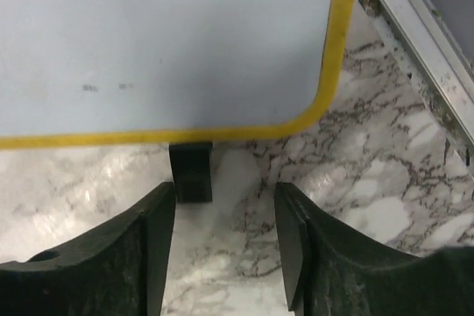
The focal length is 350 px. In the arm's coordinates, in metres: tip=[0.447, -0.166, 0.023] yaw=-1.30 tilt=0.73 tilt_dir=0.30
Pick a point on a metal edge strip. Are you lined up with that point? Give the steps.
Metal edge strip: at (406, 4)
Spot straight below the gripper: (225, 186)
Error right in the picture ≈ 0.082 m
Error up in the picture ≈ 0.080 m
Picture right, in the arm's axes = (cos(yaw), sin(yaw)) = (cos(-1.30), sin(-1.30)) = (0.267, -0.964)
Picture up, in the arm's axes = (-sin(yaw), cos(yaw)) = (0.964, 0.267)
Move = error right × picture right + error up × picture up = 0.082 × (0.267, -0.964) + 0.080 × (0.964, 0.267) = (0.099, -0.058) m
Target = tip + move = (0.447, -0.166) + (0.099, -0.058) = (0.546, -0.224) m
Length of the move = √(0.099² + (-0.058)²) = 0.115 m
Lined up (within 0.02 m)? 0.115 ≥ 0.02, so no
